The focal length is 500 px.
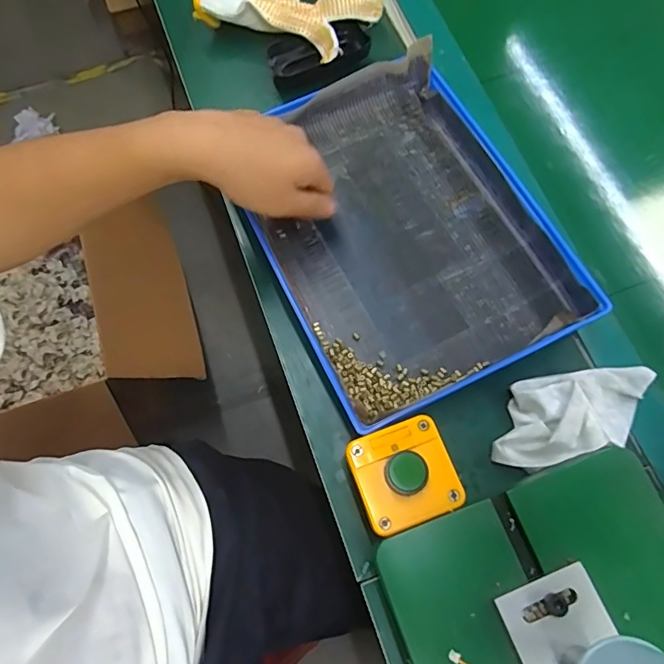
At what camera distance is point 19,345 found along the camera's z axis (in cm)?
113.1

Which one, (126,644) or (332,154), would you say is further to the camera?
(332,154)

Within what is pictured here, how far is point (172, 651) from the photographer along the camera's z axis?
417 mm

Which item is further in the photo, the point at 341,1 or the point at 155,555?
the point at 341,1

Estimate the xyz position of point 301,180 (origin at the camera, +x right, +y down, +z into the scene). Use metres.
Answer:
(-0.024, -0.120, 0.396)

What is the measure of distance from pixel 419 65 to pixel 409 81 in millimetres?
18

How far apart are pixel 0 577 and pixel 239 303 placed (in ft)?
3.114

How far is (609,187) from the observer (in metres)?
0.508

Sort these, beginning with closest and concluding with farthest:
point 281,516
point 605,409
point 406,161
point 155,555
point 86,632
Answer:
point 86,632, point 605,409, point 155,555, point 406,161, point 281,516

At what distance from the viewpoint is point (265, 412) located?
119.2cm

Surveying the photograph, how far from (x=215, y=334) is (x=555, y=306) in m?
0.904

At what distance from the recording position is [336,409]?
422 mm

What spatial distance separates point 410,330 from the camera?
0.439 meters

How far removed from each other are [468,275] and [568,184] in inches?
6.28

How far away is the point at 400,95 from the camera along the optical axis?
1.723 feet

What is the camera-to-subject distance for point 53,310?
1.187 m

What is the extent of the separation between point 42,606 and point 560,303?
0.451 metres

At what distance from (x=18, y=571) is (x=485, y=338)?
14.91 inches

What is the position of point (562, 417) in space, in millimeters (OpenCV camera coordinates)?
(182, 68, 395)

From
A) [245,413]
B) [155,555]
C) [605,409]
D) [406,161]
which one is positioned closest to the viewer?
[605,409]

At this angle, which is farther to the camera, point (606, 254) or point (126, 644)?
point (606, 254)

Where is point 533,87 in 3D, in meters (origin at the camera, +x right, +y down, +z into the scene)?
(0.223, -0.271, 0.554)

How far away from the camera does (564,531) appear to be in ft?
1.058
